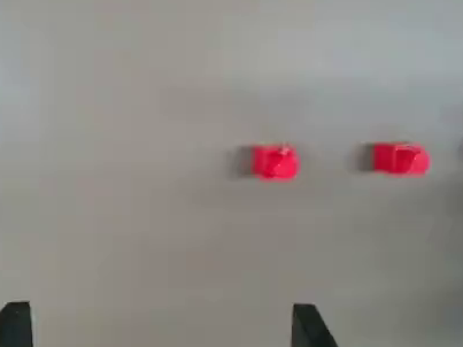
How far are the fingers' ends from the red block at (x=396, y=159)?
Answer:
approx 15.1 inches
